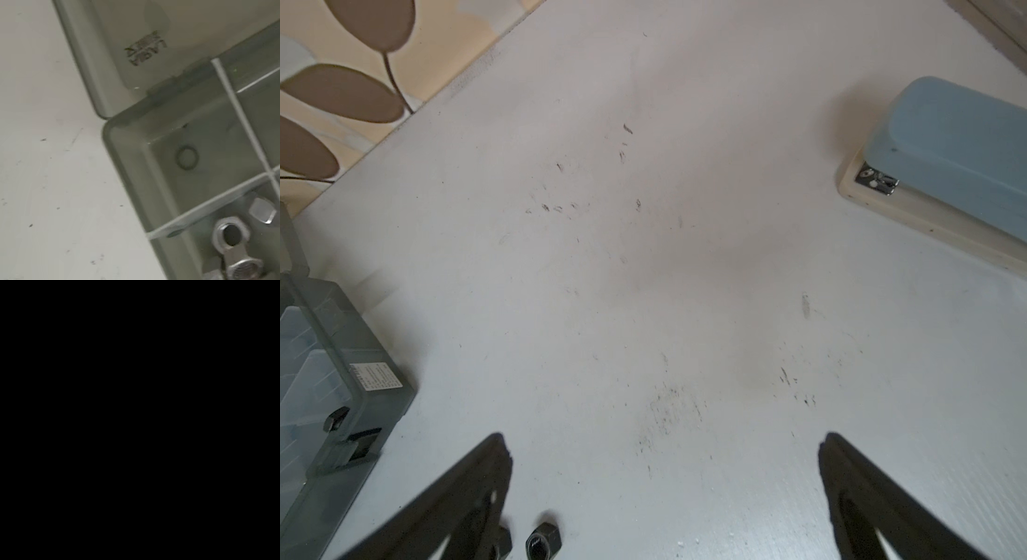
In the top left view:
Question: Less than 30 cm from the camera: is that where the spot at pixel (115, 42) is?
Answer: yes

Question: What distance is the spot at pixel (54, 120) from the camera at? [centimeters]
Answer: about 28 cm

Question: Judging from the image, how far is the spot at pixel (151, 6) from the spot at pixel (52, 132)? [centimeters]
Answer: about 11 cm

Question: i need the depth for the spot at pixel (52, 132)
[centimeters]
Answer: about 28 cm

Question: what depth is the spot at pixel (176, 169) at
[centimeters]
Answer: about 24 cm

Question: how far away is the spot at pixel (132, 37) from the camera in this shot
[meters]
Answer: about 0.25 m

